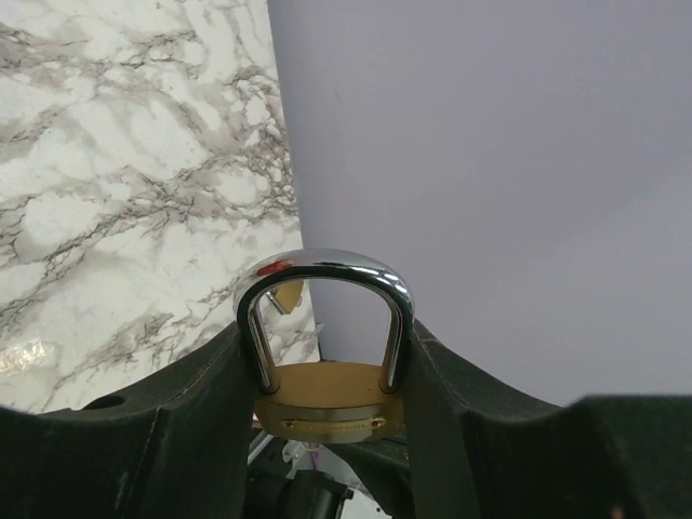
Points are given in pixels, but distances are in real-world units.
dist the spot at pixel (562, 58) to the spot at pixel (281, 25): 431 mm
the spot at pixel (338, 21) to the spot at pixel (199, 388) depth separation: 568 mm
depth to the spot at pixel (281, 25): 686 mm
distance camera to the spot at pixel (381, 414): 139 mm
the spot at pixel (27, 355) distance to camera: 338 mm
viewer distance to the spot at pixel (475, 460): 53 mm
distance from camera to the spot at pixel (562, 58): 546 mm
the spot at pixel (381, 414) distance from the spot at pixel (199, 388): 75 mm
